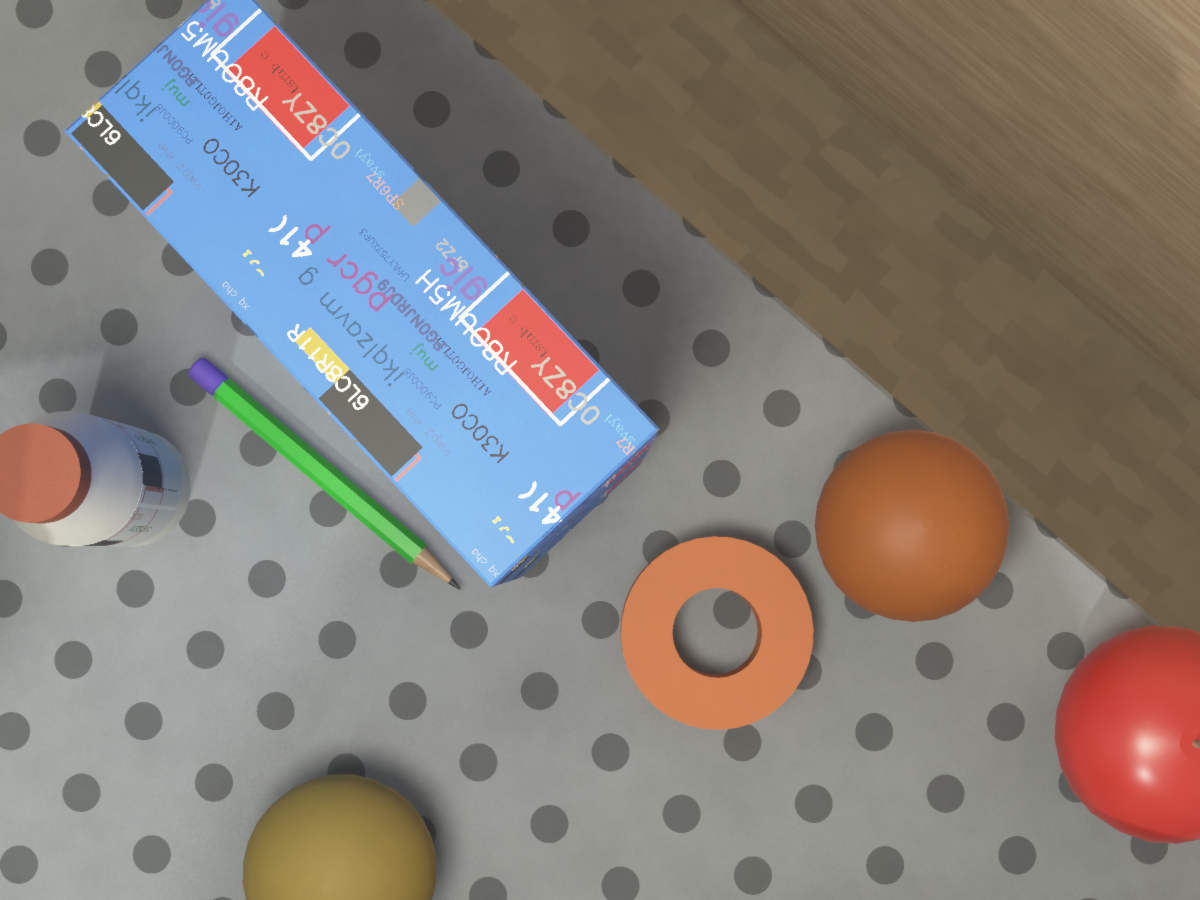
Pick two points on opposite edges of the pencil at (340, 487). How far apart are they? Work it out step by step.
Actual span ≈ 12.7 cm
Edges: (193, 364), (459, 588)
Span in pixels = √((459 − 193)² + (588 − 364)²) = 348 px
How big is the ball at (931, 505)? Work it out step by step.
Actual span ≈ 6.5 cm
Edges: (844, 593), (979, 458)
Span in pixels = √((979 − 844)² + (593 − 458)²) = 191 px
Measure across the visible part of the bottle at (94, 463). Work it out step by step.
Actual span ≈ 4.1 cm
Edges: (93, 545), (96, 416)
Span in pixels = √((96 − 93)² + (545 − 416)²) = 129 px
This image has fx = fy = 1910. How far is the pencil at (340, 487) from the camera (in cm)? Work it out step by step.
Distance = focal length × actual span ÷ span in pixels = 1910 × 12.7 ÷ 348 = 69.7 cm
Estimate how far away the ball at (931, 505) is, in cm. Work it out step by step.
Distance = focal length × actual span ÷ span in pixels = 1910 × 6.5 ÷ 191 = 65.0 cm
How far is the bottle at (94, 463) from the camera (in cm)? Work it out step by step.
Distance = focal length × actual span ÷ span in pixels = 1910 × 4.1 ÷ 129 = 60.7 cm
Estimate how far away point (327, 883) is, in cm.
62.9
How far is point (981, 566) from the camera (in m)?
0.65
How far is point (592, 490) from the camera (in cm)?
50.0
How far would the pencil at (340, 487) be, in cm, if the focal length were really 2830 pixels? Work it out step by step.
Distance = focal length × actual span ÷ span in pixels = 2830 × 12.7 ÷ 348 = 103.3 cm
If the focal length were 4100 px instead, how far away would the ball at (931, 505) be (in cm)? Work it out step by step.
Distance = focal length × actual span ÷ span in pixels = 4100 × 6.5 ÷ 191 = 139.5 cm
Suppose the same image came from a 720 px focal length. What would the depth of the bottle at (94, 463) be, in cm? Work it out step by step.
Distance = focal length × actual span ÷ span in pixels = 720 × 4.1 ÷ 129 = 22.9 cm
